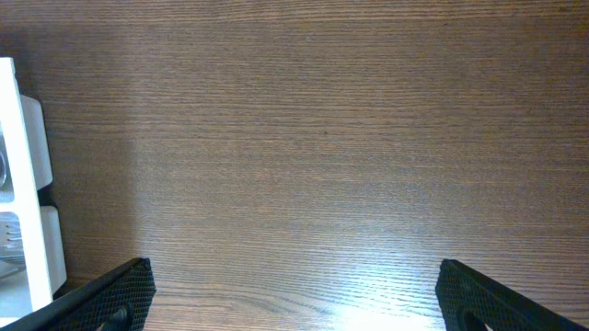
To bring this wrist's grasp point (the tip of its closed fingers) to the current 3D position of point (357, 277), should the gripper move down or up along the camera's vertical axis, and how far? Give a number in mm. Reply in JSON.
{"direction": "down", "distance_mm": 73}

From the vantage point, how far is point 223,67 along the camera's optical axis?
0.268 meters

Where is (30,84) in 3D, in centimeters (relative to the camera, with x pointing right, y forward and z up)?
(-24.8, 28.1, 7.6)

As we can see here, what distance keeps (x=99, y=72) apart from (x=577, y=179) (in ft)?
1.449

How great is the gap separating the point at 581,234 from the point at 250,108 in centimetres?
31.9

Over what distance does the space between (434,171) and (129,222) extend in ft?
0.964

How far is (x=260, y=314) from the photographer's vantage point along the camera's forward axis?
0.971 ft

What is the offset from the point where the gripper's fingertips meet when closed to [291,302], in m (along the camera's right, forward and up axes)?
(0.000, 0.197, -0.101)

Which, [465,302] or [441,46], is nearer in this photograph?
[465,302]

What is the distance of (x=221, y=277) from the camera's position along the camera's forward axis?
0.293 metres

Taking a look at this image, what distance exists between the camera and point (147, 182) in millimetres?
286

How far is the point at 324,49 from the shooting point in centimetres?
26.0

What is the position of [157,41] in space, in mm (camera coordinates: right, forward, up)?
(-121, 268, 111)

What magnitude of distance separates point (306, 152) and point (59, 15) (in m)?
0.258

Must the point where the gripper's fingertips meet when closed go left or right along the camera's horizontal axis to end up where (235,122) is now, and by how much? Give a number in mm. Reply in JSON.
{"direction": "left", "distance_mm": 52}

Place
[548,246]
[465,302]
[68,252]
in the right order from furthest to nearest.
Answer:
[68,252]
[548,246]
[465,302]

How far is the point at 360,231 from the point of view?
0.279 m

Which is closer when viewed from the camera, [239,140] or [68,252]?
[239,140]

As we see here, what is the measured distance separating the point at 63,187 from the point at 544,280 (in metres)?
0.467

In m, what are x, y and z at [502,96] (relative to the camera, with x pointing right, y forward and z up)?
(0.183, 0.256, 0.059)

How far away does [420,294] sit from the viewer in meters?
0.283

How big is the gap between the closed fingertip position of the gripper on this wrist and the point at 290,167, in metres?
0.183

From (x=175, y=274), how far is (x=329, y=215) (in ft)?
0.540

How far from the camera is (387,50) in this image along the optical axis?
0.257m

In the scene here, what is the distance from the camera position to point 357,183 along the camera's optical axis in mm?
273

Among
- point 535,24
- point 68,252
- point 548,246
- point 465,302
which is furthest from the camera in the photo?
point 68,252

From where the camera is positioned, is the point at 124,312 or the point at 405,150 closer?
the point at 124,312
